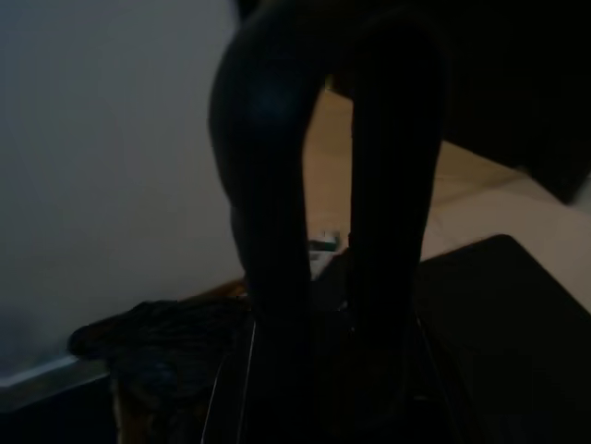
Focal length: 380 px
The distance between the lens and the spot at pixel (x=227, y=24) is forty-one centimetres.
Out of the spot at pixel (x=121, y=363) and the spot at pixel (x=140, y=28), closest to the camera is the spot at pixel (x=140, y=28).
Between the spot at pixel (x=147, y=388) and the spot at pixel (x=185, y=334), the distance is nine centimetres.
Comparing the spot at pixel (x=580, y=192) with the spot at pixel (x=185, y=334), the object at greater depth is the spot at pixel (x=580, y=192).
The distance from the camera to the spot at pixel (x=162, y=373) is fifty-five centimetres.
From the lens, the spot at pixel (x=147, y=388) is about fifty-four centimetres away.
